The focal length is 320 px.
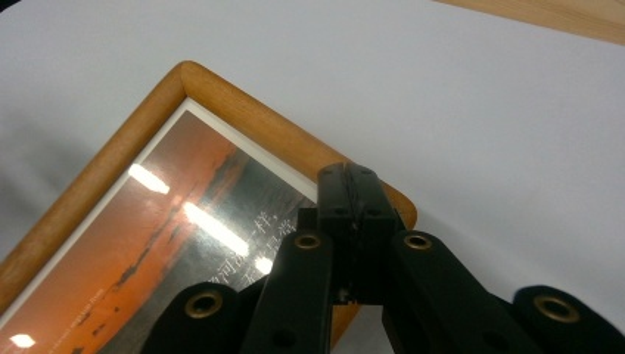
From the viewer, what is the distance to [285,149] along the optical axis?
106 millimetres

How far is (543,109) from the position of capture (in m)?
0.178

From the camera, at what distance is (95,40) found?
0.947 feet

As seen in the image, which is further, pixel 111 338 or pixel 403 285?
pixel 111 338

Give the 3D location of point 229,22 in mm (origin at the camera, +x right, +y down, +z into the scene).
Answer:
(-70, -130, 269)

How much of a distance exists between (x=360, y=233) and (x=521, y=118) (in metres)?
0.154

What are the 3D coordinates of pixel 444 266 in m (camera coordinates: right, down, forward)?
(0.026, 0.018, 0.063)

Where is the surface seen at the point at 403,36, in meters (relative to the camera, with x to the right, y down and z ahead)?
(0.065, -0.100, 0.227)

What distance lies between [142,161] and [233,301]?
0.106 meters

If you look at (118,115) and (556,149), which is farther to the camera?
(118,115)

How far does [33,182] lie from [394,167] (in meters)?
0.234

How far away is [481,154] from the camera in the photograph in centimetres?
17.1

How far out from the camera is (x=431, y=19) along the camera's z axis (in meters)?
0.232

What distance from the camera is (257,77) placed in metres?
0.229

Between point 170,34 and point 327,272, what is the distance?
0.285m

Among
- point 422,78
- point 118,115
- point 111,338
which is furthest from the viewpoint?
point 118,115

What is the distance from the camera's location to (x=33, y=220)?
7.68 inches

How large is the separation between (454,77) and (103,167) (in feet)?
0.654

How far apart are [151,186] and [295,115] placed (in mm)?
100

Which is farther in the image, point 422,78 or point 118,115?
point 118,115

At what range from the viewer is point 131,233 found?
0.430 ft

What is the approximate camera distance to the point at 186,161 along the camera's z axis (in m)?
0.135

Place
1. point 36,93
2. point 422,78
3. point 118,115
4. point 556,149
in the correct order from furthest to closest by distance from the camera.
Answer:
point 36,93 → point 118,115 → point 422,78 → point 556,149
